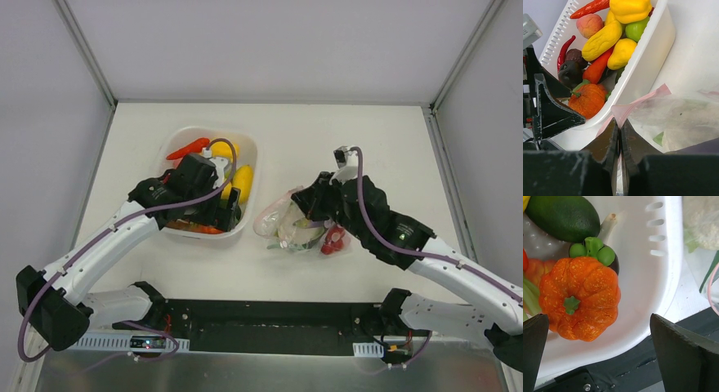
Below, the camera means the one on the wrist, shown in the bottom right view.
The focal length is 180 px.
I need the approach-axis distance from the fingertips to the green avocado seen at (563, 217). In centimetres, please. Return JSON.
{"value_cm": 11.0}
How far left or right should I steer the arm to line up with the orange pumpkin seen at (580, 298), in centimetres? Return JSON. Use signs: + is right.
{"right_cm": -1.4}
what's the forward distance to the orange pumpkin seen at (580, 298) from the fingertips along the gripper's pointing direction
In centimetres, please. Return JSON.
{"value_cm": 1.0}
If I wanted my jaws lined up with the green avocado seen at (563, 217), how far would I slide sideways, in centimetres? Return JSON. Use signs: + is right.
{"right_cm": -3.8}
